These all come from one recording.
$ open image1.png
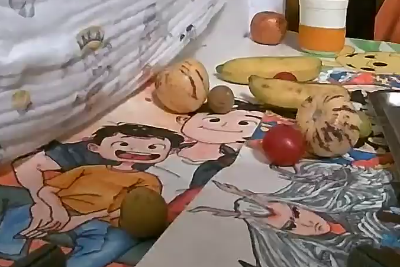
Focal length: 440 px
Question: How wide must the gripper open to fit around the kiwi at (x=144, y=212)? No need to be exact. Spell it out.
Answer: Twenty-seven millimetres

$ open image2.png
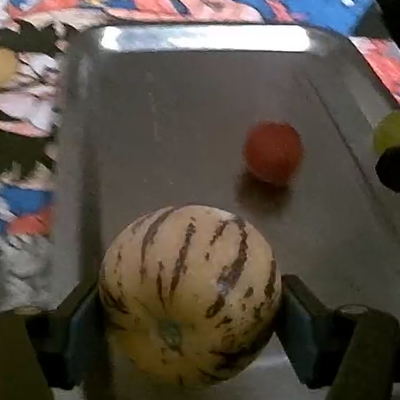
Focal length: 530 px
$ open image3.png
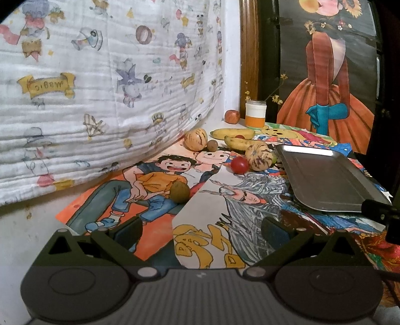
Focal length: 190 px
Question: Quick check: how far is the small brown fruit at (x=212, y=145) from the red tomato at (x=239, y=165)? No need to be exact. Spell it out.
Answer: One hundred twenty-three millimetres

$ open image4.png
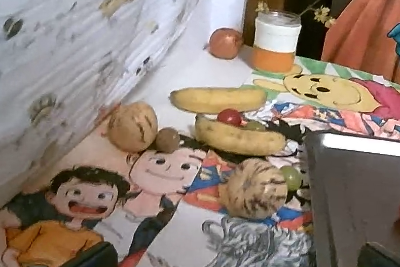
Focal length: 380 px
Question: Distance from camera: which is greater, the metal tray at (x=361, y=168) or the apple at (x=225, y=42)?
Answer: The apple

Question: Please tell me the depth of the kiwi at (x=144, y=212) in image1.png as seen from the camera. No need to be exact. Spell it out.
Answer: Two hundred thirty-nine millimetres

